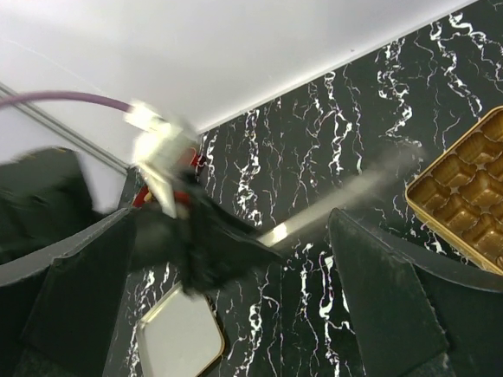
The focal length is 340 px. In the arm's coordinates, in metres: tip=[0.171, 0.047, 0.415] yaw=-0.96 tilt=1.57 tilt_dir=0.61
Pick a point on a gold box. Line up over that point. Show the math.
Gold box: at (466, 195)
Spot straight below the gripper: (440, 366)
Gap right in the picture ≈ 0.106 m
Gap up in the picture ≈ 0.185 m
Picture right, in the arm's axes = (cos(yaw), sin(yaw)) = (cos(-0.96), sin(-0.96)) = (0.574, -0.819)
Picture up, in the arm's axes = (-sin(yaw), cos(yaw)) = (0.819, 0.574)
Move = gap right × picture right + gap up × picture up = 0.106 × (0.574, -0.819) + 0.185 × (0.819, 0.574) = (0.212, 0.019) m
Target = tip + move = (0.171, 0.047) + (0.212, 0.019) = (0.383, 0.066) m
Length of the move = √(0.212² + 0.019²) = 0.213 m
Lined up already (within 0.02 m)? 0.213 ≥ 0.02, so no
